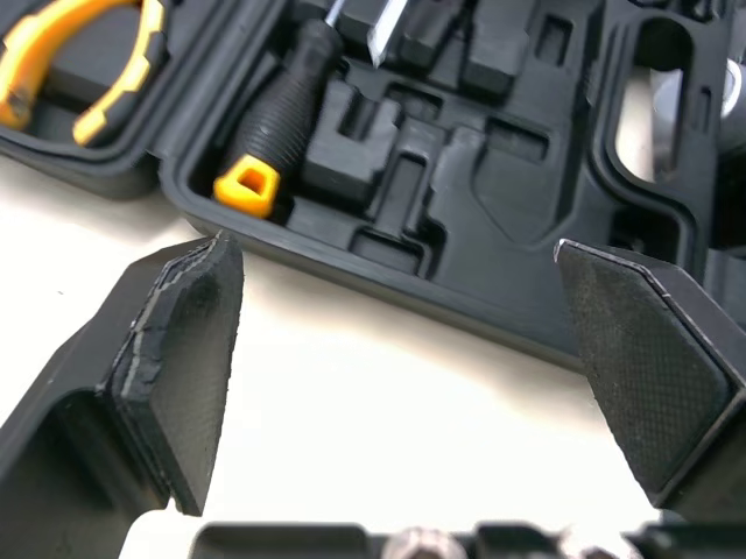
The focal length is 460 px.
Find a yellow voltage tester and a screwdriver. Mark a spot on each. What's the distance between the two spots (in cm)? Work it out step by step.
Yellow voltage tester: at (32, 43), depth ≈ 16.9 cm
Screwdriver: at (268, 146), depth ≈ 16.2 cm
Offset across the image ≈ 9.9 cm
Depth offset = 16.9 - 16.2 = 0.7 cm
Total distance = sqrt(offset across the image^2 + depth offset^2) = sqrt(9.9^2 + 0.7^2) = 9.9 cm
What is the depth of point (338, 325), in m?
0.161
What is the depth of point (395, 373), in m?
0.156
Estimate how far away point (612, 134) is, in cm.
18.3
